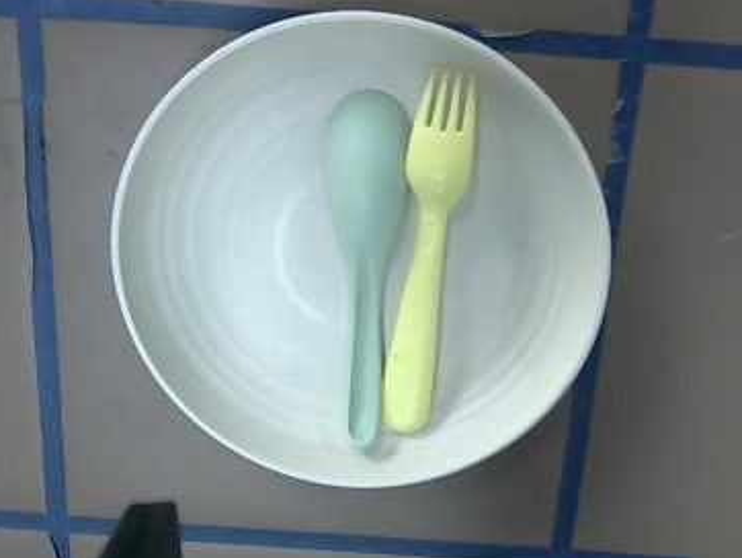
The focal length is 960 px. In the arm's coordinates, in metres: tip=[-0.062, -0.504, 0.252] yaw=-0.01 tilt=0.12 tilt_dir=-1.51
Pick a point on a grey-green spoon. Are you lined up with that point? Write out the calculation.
Grey-green spoon: at (369, 122)
Spot straight below the gripper: (433, 196)
Error right in the image ≈ -0.024 m
Error up in the image ≈ 0.029 m
Image right, in the arm's axes = (cos(yaw), sin(yaw)) = (cos(-0.01), sin(-0.01)) = (1.000, -0.010)
Image up, in the arm's axes = (-sin(yaw), cos(yaw)) = (0.010, 1.000)
Move = error right × image right + error up × image up = -0.024 × (1.000, -0.010) + 0.029 × (0.010, 1.000) = (-0.024, 0.029) m
Goal = tip + move = (-0.062, -0.504) + (-0.024, 0.029) = (-0.086, -0.475) m
Distance to move = √((-0.024)² + 0.029²) = 0.038 m
Lined up (within 0.02 m)? 0.038 ≥ 0.02, so no
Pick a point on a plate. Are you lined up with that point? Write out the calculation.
Plate: at (228, 271)
Spot straight below the gripper: (433, 196)
Error right in the image ≈ -0.087 m
Error up in the image ≈ -0.034 m
Image right, in the arm's axes = (cos(yaw), sin(yaw)) = (cos(-0.01), sin(-0.01)) = (1.000, -0.010)
Image up, in the arm's axes = (-sin(yaw), cos(yaw)) = (0.010, 1.000)
Move = error right × image right + error up × image up = -0.087 × (1.000, -0.010) + (-0.034) × (0.010, 1.000) = (-0.087, -0.033) m
Goal = tip + move = (-0.062, -0.504) + (-0.087, -0.033) = (-0.149, -0.537) m
Distance to move = √((-0.087)² + (-0.033)²) = 0.093 m
Lined up (within 0.02 m)? 0.093 ≥ 0.02, so no
